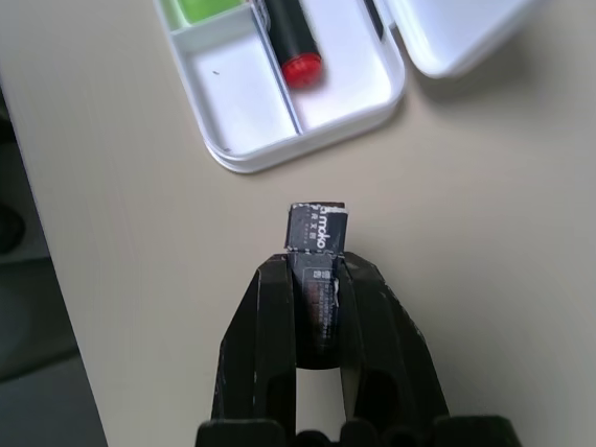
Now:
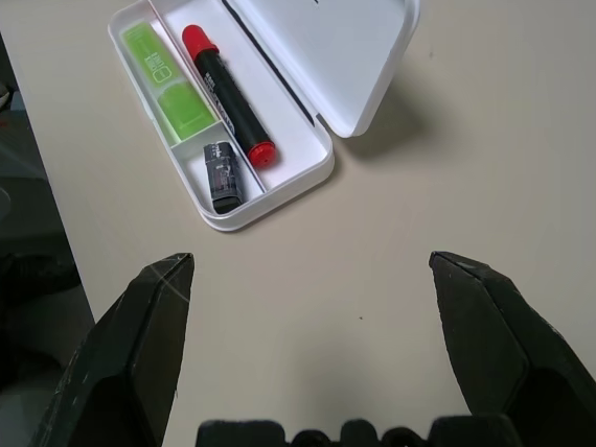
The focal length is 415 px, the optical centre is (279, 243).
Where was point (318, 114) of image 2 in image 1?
[393, 25]
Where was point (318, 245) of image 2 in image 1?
[355, 215]
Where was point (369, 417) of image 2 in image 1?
hidden
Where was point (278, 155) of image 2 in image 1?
[323, 73]
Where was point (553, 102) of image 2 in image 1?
out of view
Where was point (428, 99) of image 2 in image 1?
[546, 27]
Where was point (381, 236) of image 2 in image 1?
[437, 218]
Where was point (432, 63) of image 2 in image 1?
out of view
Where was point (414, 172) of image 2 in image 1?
[500, 137]
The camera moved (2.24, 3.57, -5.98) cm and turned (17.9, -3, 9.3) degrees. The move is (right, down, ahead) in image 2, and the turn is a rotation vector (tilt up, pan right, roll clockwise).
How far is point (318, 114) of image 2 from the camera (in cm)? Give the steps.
Same point in image 1: (393, 25)
Lens distortion: small
Without the rotation = (393, 25) rotated by (-17.9, 3, -9.3) degrees = (380, 154)
Disparity in x = 380 - 318 = 62 px
Pixels from centre = 380 - 279 = 101 px
Depth = (focal length · move right - pixels from centre · move ahead) / disparity = (415 · 2.24 - 101 · (-5.98)) / 62 = (929.6 - (-603.98)) / 62 = 1533.58 / 62 = 24.7 cm
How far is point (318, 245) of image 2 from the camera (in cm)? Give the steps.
Same point in image 1: (355, 215)
Lens distortion: small
Without the rotation = (355, 215) rotated by (-17.9, 3, -9.3) degrees = (385, 332)
Disparity in y = 332 - 245 = 87 px
Pixels from centre = 332 - 243 = 89 px
Depth = (focal length · move down - pixels from centre · move ahead) / disparity = (415 · 3.57 - 89 · (-5.98)) / 87 = (1481.55 - (-532.22)) / 87 = 2013.77 / 87 = 23.1 cm
